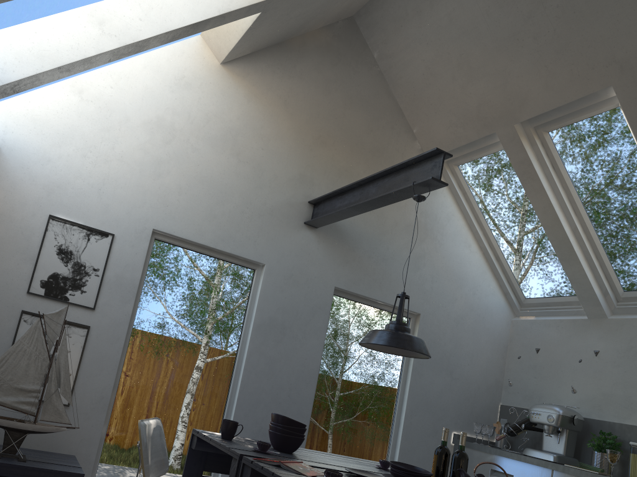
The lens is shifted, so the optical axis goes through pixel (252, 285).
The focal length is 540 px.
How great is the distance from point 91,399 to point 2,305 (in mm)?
894

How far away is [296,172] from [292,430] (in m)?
2.39

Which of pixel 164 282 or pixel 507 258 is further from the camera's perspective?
pixel 507 258

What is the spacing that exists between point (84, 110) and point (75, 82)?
0.21 meters

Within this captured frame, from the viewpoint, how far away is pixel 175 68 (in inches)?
171

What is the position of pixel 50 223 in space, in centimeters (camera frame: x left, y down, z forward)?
(142, -43, 387)

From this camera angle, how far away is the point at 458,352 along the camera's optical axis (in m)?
5.33

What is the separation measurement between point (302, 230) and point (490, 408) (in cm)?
268

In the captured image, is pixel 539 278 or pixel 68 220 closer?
pixel 68 220

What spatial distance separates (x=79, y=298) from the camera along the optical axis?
3.91 metres

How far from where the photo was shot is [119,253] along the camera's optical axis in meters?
4.06

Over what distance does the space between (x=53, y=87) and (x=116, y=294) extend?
1564 mm

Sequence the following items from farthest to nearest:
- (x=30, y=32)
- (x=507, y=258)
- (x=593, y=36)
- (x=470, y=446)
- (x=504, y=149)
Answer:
(x=507, y=258) → (x=470, y=446) → (x=504, y=149) → (x=593, y=36) → (x=30, y=32)

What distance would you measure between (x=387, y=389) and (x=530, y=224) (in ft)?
6.69

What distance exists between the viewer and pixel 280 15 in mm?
4043

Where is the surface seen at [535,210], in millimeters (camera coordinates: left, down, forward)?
(-2471, -648, 4720)

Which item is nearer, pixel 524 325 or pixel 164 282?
pixel 164 282

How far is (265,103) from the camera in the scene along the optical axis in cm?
467

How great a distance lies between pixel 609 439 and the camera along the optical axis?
4291 mm

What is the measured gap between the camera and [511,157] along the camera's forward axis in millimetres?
4622

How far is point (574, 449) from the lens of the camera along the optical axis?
15.0 feet

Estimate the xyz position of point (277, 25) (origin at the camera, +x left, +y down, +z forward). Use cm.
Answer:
(-23, -203, 425)

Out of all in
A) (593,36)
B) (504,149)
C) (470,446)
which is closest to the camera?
(593,36)
